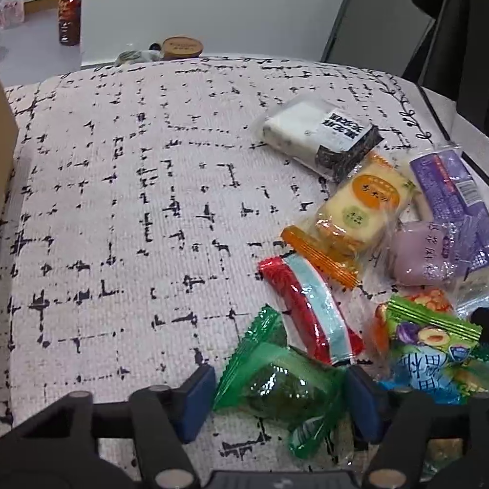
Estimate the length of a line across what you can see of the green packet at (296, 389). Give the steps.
Physical size ≈ 5.3 cm
Endpoints: (233, 353), (341, 415)
Size in pixels = √((341 − 233)² + (415 − 353)²) = 125 px
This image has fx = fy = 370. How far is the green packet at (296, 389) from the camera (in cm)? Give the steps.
Depth = focal length × physical size / size in pixels = 370 × 5.3 / 125 = 15.7 cm
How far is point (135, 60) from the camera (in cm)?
88.6
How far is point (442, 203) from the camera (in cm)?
23.2
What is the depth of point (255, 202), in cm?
22.3
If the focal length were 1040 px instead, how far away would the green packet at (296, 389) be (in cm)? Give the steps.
Depth = focal length × physical size / size in pixels = 1040 × 5.3 / 125 = 44.1 cm
